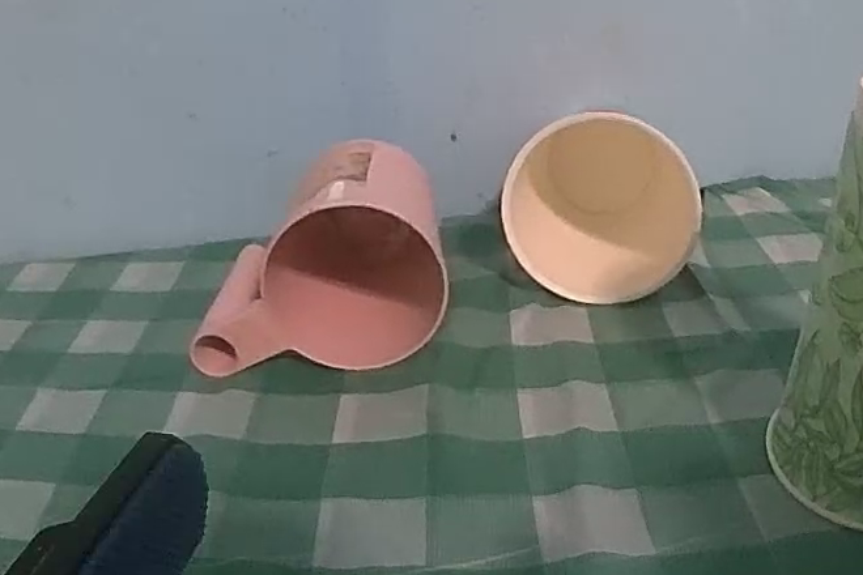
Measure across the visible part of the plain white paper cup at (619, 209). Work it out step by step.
Physical size: about 9.1 cm
Edge pixels: (500, 209), (702, 209)
Size in pixels = 702 - 500 = 202 px
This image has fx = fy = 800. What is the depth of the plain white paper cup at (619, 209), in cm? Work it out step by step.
Distance from the camera = focal length * physical size / size in pixels = 800 * 9.1 / 202 = 36.0 cm
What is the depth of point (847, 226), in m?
0.218
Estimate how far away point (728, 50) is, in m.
0.455
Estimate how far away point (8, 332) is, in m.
0.338
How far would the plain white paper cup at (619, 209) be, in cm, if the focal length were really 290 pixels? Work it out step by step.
Distance from the camera = focal length * physical size / size in pixels = 290 * 9.1 / 202 = 13.1 cm
